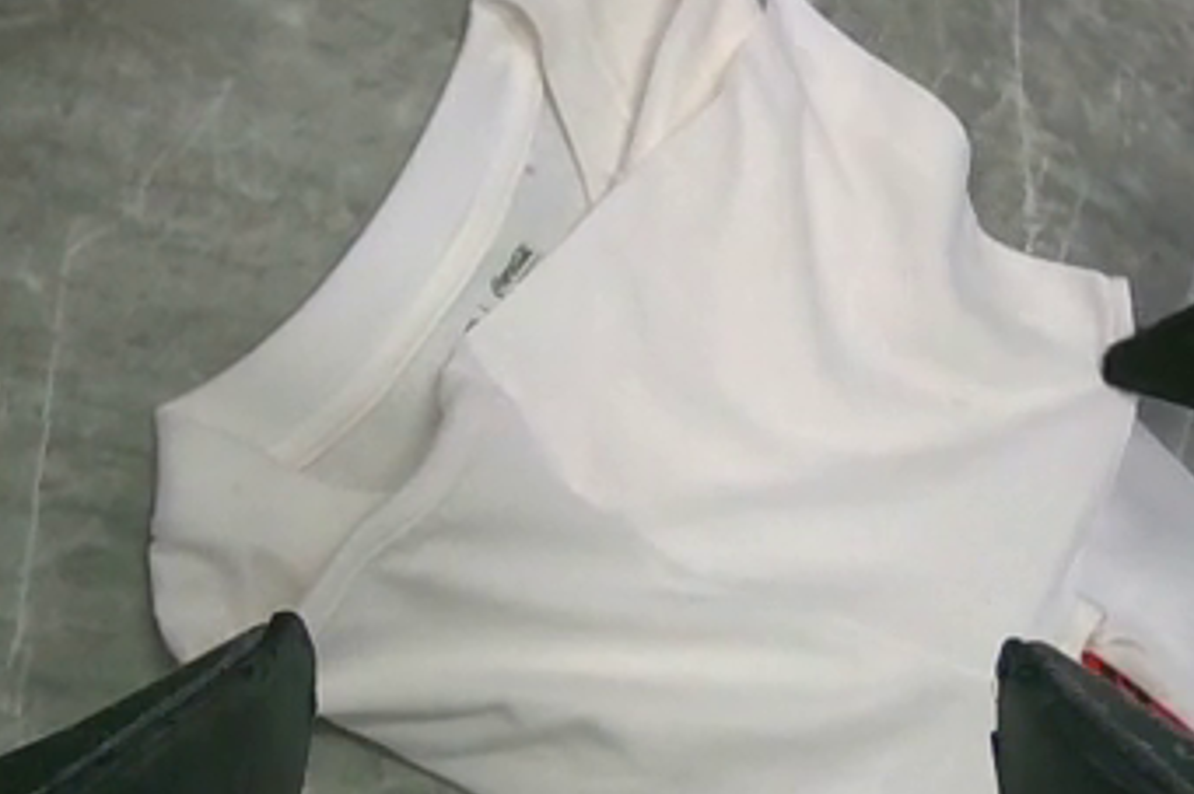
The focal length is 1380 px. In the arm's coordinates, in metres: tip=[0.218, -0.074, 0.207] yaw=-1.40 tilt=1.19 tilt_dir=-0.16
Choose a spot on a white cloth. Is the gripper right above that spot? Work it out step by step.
White cloth: pixel (660, 508)
Where the gripper would land: (114, 710)
Error right in the image ≈ 0.141 m
Error up in the image ≈ 0.062 m
Image right, in the arm's axes = (cos(yaw), sin(yaw)) = (cos(-1.40), sin(-1.40)) = (0.170, -0.985)
Image up, in the arm's axes = (-sin(yaw), cos(yaw)) = (0.985, 0.170)
Move = error right × image right + error up × image up = 0.141 × (0.170, -0.985) + 0.062 × (0.985, 0.170) = (0.085, -0.128) m
Target = tip + move = (0.218, -0.074) + (0.085, -0.128) = (0.303, -0.202) m
Length of the move = √(0.085² + (-0.128)²) = 0.154 m
Lined up (within 0.02 m)? 0.154 ≥ 0.02, so no
